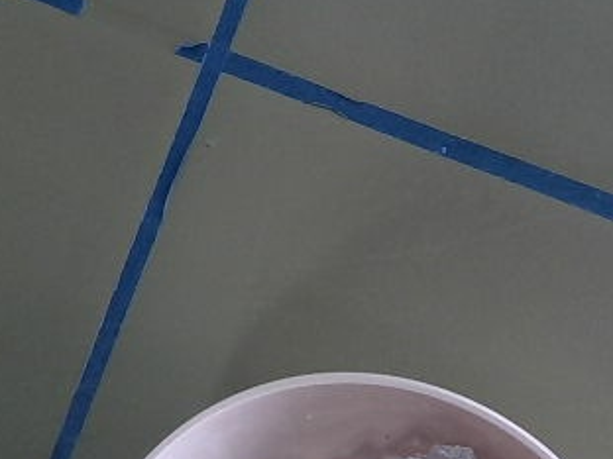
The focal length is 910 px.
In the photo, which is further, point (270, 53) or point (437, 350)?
point (270, 53)

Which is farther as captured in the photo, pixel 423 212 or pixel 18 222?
pixel 18 222

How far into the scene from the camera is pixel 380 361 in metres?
0.387

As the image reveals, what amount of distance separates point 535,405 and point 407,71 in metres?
0.152

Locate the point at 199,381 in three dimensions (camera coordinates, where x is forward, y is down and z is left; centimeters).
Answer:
(41.3, 6.8, 4.7)

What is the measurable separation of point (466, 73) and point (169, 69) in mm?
136

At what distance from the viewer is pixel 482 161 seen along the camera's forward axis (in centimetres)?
37.8

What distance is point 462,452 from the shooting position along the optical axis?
1.143 ft

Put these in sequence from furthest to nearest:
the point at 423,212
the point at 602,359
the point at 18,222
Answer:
the point at 18,222 > the point at 423,212 > the point at 602,359

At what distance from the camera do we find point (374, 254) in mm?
391

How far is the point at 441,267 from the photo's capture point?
38.1 centimetres

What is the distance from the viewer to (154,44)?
0.432 meters

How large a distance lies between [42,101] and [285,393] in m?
0.216

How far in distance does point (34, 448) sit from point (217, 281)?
0.390ft

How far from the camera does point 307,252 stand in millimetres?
401

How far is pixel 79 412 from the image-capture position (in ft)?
1.414

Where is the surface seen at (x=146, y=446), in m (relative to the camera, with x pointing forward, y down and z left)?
(0.419, 0.098, 0.072)

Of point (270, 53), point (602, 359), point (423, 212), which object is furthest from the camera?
point (270, 53)

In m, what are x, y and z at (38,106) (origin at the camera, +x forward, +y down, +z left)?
(0.449, -0.057, 0.124)

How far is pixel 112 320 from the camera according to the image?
429 millimetres

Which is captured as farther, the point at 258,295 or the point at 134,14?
the point at 134,14

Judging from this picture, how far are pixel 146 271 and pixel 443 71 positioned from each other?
0.161m

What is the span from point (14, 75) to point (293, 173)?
14.7 cm
